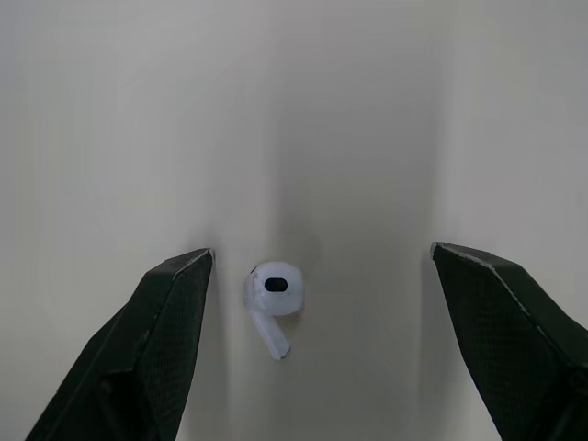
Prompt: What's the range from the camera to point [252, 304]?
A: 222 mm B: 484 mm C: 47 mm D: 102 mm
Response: D: 102 mm

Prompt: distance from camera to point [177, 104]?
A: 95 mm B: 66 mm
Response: A: 95 mm

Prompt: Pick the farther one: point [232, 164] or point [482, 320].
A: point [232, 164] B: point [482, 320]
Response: A: point [232, 164]

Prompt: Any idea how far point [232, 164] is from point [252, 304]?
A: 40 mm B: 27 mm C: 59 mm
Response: A: 40 mm

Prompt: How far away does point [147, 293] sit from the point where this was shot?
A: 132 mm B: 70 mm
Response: B: 70 mm

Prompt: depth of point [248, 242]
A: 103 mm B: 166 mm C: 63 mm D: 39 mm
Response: A: 103 mm

